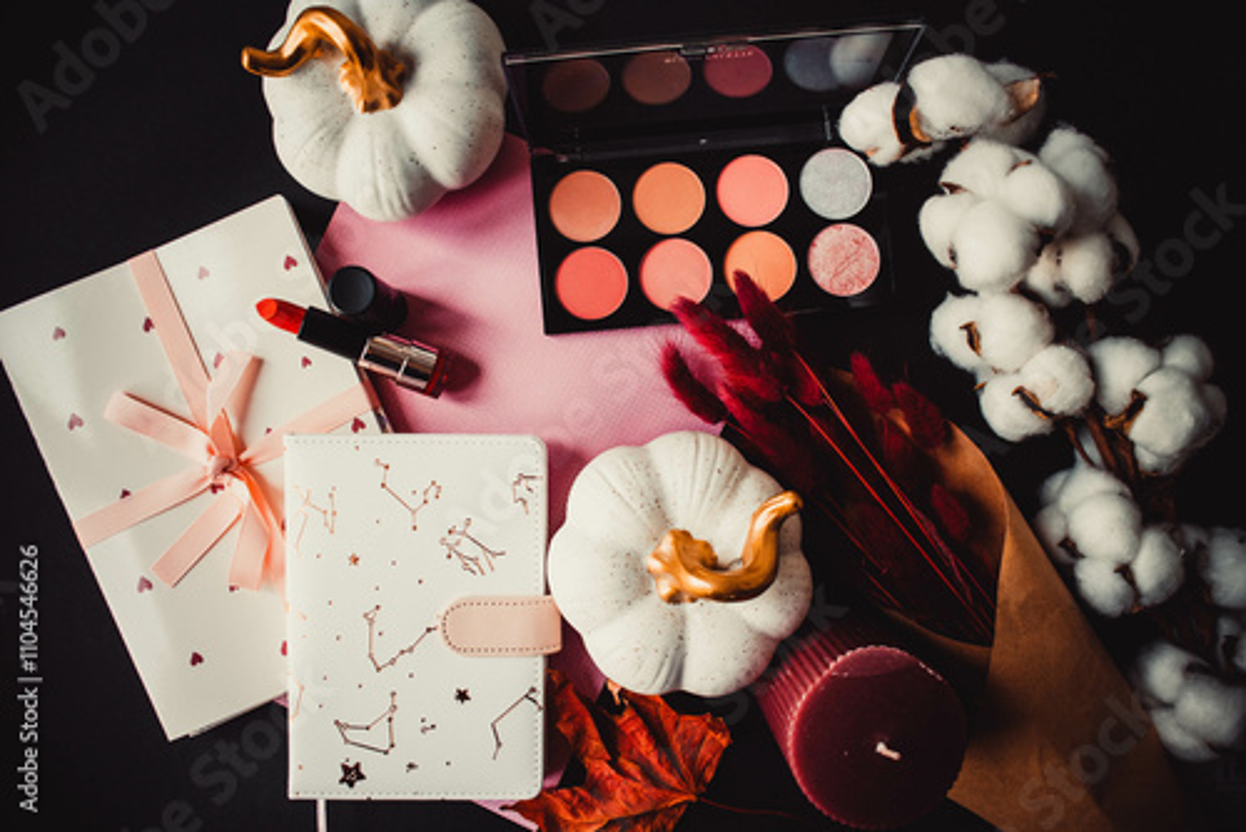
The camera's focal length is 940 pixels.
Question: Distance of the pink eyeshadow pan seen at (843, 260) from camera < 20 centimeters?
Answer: Nope

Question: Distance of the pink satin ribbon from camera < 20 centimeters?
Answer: Nope

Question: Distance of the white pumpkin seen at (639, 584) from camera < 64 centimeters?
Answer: Yep

